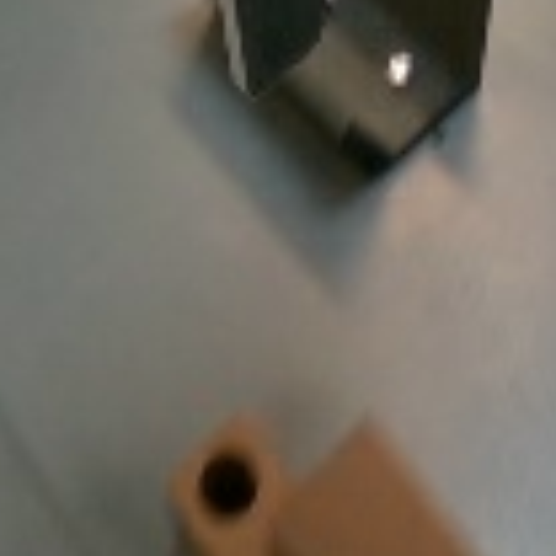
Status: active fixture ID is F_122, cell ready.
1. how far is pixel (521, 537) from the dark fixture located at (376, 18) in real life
20.5 cm
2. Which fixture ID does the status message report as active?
The active fixture ID is F_122.
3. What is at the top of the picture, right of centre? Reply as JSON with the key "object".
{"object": "dark, open-sided holder with a shiny inner surface"}
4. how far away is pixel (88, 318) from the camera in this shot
34.0 cm
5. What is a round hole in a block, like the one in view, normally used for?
It is normally used to receive a peg or a similar round part.
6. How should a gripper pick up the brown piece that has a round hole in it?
Grip its opposite flat sides
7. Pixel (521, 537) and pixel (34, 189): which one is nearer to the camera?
pixel (521, 537)
